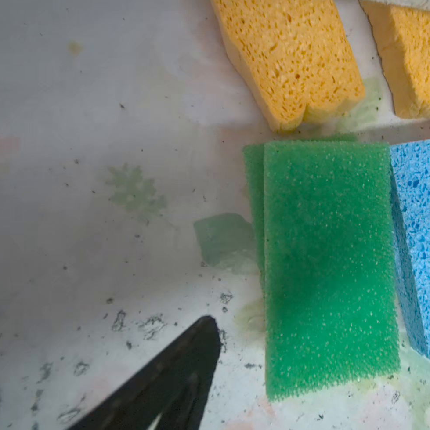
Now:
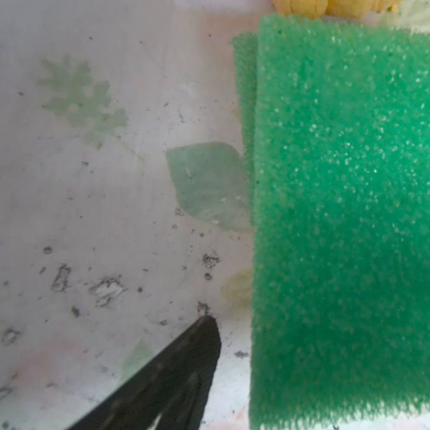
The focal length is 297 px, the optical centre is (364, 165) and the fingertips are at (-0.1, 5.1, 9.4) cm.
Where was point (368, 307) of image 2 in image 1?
[338, 312]
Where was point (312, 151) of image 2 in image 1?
[299, 218]
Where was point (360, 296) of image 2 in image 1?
[332, 305]
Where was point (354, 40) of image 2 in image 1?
[320, 150]
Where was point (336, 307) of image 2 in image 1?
[318, 313]
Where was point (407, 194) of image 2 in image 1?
[357, 239]
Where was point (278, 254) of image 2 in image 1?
[281, 283]
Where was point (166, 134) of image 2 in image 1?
[194, 210]
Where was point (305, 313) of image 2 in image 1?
[299, 318]
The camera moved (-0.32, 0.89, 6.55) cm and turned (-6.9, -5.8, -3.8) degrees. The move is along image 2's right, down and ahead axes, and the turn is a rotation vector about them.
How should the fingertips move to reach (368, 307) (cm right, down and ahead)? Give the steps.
Match in image 1: (338, 312)
Lens distortion: small, but non-square pixels can throw off triangulation
Depth by eye ~ 9.1 cm
Right of the camera ~ 0.1 cm
Down from the camera ~ 4.1 cm
From the fingertips = (right, down, depth) - fingertips = (0.1, 4.1, 9.1) - (-0.1, 5.1, 9.4) = (0.2, -1.0, -0.3) cm
Would closing now pinch that exact spot? maybe
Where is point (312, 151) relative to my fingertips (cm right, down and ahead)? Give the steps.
Match in image 1: (299, 218)
Lens distortion: small, but non-square pixels can throw off triangulation
Depth by eye ~ 8.9 cm
Right of the camera = (x - centre x) * depth / focal length = (312 - 364) * 8.9 / 297 = -1.6 cm
Down from the camera = (y - centre y) * depth / focal length = (151 - 165) * 8.9 / 297 = -0.4 cm
From the fingertips = (right, down, depth) - fingertips = (-1.6, -0.4, 8.9) - (-0.1, 5.1, 9.4) = (-1.5, -5.5, -0.5) cm
Would closing now pinch that exact spot? no
